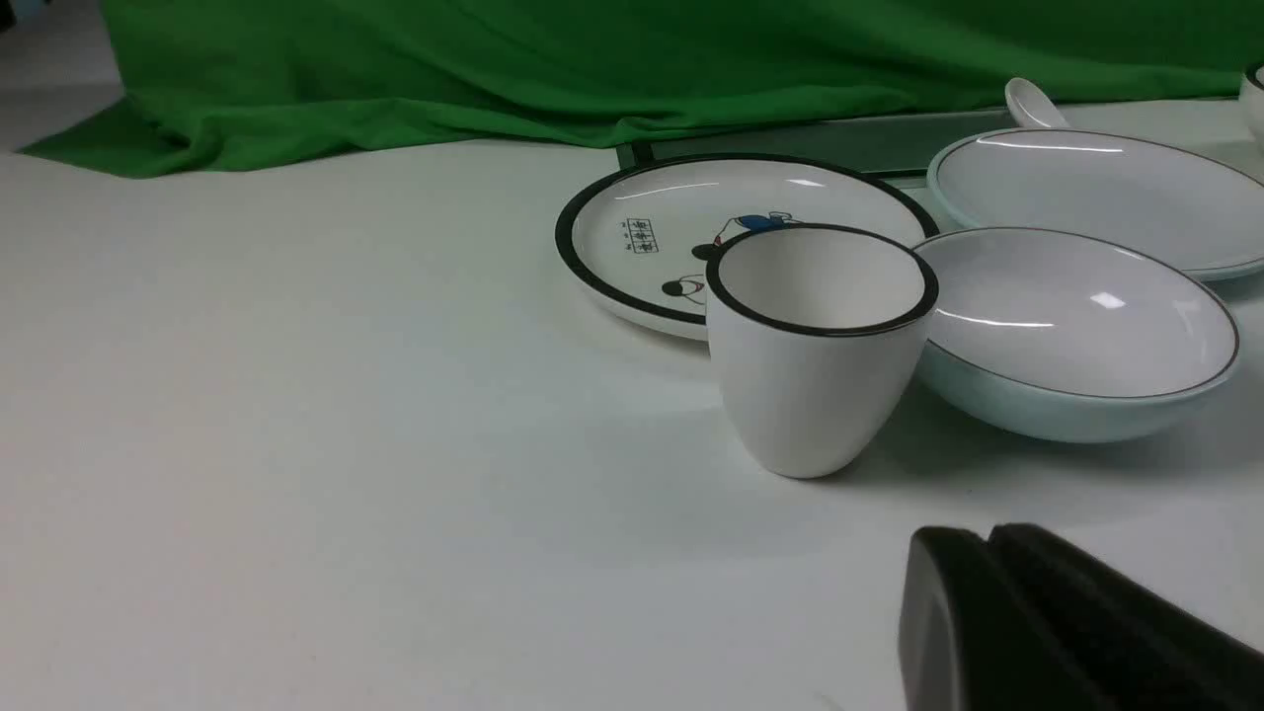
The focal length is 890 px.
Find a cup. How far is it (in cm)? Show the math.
Location: (823, 297)
Edge pixels: (822, 224), (822, 475)
Span in pixels = 475 - 224 = 251 px
Real span: about 9.1 cm
Depth = focal length * real span / span in pixels = 890 * 9.1 / 251 = 32.3 cm
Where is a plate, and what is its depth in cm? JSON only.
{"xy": [652, 218], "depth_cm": 47.3}
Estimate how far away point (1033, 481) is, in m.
0.32
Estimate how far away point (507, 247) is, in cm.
47.2
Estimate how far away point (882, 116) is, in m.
0.62
